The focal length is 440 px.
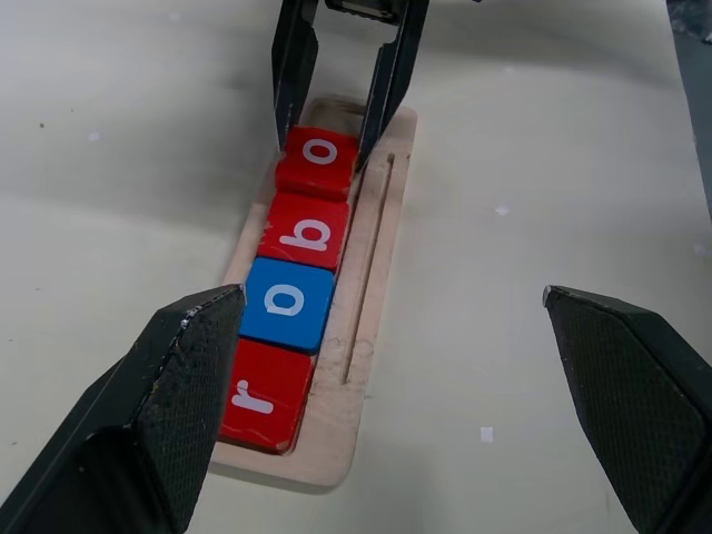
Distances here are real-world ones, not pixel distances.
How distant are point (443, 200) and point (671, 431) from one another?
140 millimetres

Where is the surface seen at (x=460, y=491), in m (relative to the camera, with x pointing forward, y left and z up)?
(0.137, -0.033, -0.070)

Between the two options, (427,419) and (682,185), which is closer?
(427,419)

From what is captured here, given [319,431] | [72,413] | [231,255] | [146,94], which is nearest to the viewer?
[72,413]

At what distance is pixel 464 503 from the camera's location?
0.444 feet

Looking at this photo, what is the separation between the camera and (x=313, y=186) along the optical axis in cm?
17.8

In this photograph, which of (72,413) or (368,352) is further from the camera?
(368,352)

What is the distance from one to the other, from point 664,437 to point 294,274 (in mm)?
122

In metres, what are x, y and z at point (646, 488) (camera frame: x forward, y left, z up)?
(0.068, -0.046, -0.034)

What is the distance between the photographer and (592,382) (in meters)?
0.083

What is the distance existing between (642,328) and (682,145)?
0.656 ft

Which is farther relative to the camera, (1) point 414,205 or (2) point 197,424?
(1) point 414,205

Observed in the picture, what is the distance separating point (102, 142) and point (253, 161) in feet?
0.224

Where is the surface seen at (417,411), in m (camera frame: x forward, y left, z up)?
(0.149, -0.021, -0.048)

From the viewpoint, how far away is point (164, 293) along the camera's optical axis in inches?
6.52

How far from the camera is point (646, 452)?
0.068m

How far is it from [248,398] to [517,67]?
21.7cm

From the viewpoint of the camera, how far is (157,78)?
0.217 m

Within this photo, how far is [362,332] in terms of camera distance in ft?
0.519

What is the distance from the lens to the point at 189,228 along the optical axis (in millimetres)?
180

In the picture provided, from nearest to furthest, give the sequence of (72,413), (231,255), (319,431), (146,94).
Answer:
(72,413) → (319,431) → (231,255) → (146,94)

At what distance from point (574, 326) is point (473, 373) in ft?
0.231

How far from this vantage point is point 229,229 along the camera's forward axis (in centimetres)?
18.1
